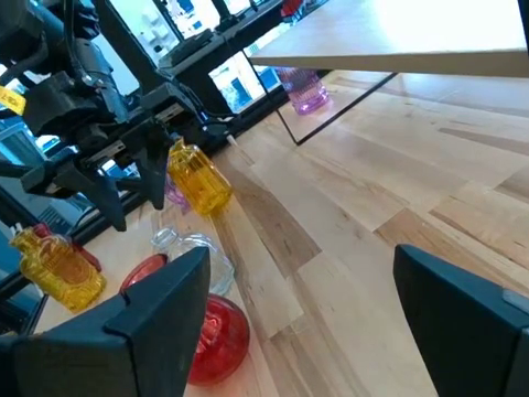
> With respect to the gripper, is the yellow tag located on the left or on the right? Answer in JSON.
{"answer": "left"}
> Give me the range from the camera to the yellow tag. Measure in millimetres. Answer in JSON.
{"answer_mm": 319}
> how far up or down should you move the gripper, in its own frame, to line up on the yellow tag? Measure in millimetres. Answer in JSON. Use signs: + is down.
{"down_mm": -32}
